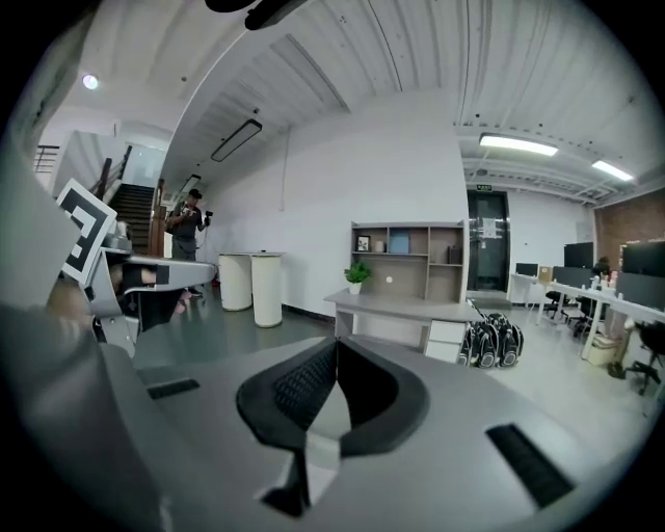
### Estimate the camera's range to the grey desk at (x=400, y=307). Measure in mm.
936 mm.

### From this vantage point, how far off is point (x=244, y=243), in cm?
233.4 cm.

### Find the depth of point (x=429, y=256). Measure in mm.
1036 mm.

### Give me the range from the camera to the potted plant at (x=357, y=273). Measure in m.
1.201 m.

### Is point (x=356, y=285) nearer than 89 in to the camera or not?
Yep.

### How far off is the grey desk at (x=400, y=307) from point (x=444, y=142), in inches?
56.5 in.

